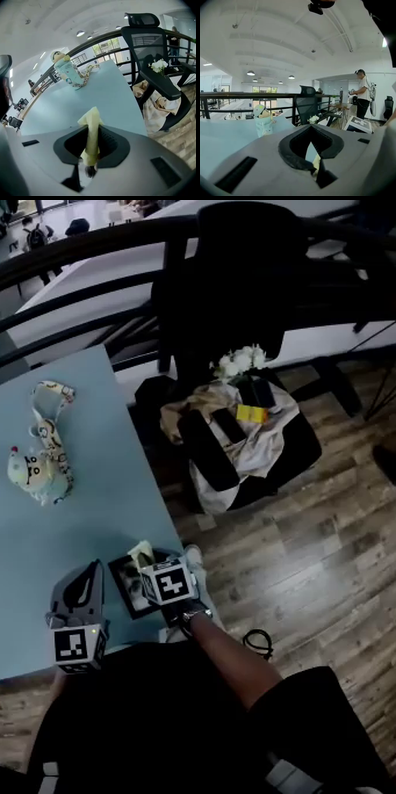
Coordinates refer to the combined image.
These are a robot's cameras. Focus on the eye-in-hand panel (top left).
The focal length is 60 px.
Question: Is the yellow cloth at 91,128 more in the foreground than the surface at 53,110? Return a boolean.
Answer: True

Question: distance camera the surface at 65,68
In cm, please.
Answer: 21.0 centimetres

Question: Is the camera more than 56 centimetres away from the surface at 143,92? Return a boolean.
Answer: False

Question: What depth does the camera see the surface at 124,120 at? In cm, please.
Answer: 12.5 centimetres

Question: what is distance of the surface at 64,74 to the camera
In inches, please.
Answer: 8.6 inches

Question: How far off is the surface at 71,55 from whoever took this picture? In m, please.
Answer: 0.625 metres

